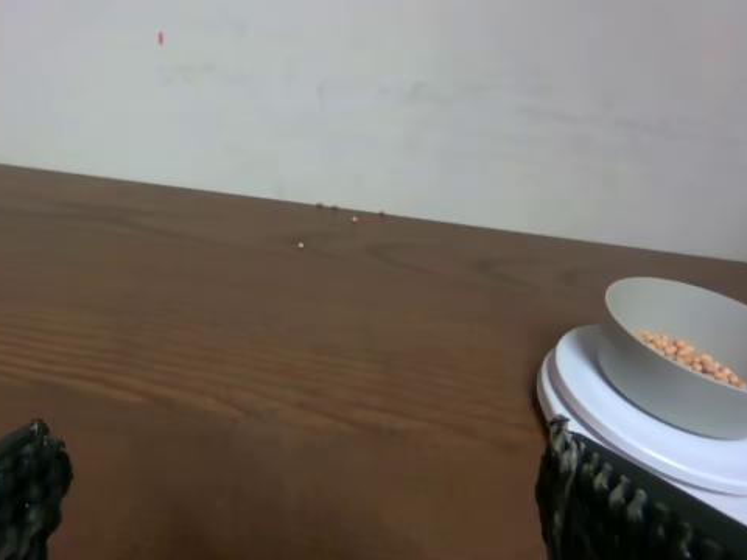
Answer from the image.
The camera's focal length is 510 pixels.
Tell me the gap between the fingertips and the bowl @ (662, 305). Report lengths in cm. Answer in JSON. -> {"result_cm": 36.5}
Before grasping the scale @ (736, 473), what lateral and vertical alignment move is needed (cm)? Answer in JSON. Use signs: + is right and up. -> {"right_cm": 23.7, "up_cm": -14.5}
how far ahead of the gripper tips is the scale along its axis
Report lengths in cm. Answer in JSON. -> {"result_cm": 13.0}
